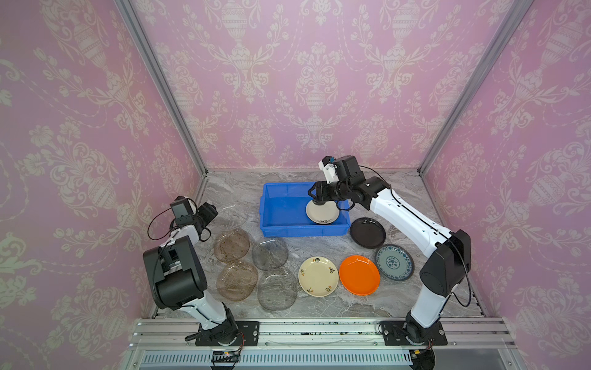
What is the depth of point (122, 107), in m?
0.721
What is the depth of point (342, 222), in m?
1.006
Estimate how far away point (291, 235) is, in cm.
98.8
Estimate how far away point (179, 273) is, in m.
0.476
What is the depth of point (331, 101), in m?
0.966
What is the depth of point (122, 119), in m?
0.717
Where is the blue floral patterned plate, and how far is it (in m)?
(394, 262), 0.910 m
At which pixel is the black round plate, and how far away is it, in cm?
(368, 233), 96.4 cm
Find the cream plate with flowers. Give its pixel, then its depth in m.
(318, 276), 0.873 m
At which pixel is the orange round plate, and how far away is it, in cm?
(359, 276), 86.5 cm
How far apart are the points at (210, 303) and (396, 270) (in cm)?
67.4
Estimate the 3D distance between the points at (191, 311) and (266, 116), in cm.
79.3
